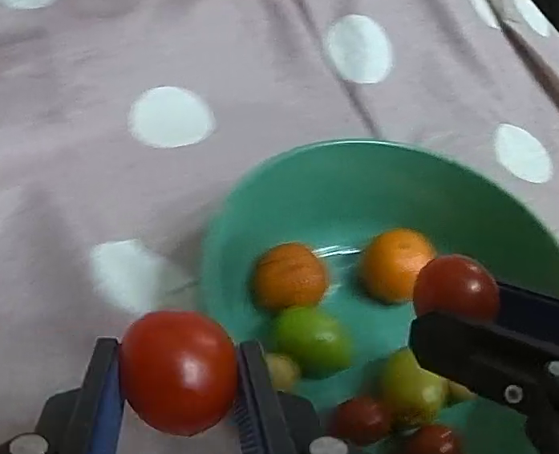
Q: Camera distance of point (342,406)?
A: 23.1 centimetres
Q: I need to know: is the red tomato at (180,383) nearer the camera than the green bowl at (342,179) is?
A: yes
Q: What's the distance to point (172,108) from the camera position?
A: 40.6 centimetres
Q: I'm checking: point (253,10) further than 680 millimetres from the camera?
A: no
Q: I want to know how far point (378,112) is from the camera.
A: 44.8 centimetres
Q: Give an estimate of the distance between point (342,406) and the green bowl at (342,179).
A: 13.1 centimetres
